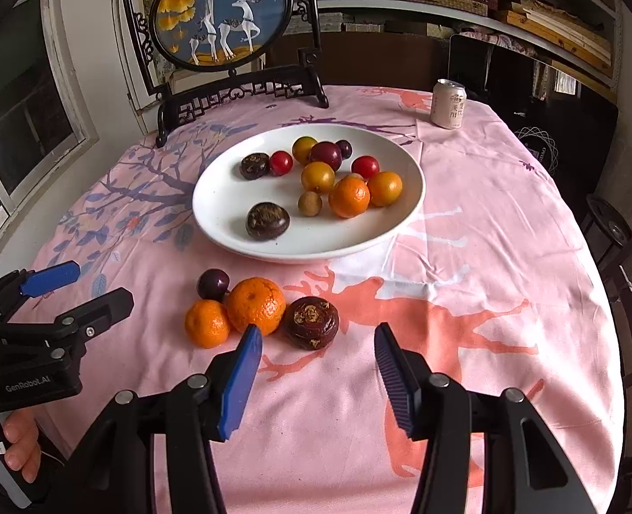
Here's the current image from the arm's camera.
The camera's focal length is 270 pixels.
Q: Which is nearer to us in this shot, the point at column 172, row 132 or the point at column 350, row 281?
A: point at column 350, row 281
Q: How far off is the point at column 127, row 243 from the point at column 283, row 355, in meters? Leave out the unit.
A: 0.254
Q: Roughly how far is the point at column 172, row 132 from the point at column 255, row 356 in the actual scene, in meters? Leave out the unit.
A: 0.615
